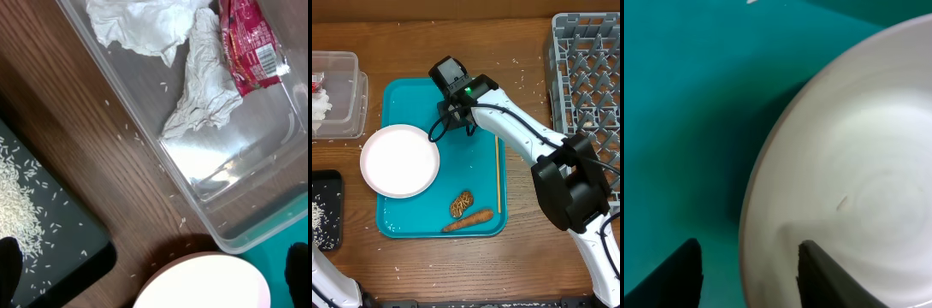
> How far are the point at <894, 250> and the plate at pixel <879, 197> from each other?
Approximately 24 mm.
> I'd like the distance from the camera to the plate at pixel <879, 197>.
Approximately 118 mm.
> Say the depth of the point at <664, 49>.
Approximately 113 mm.
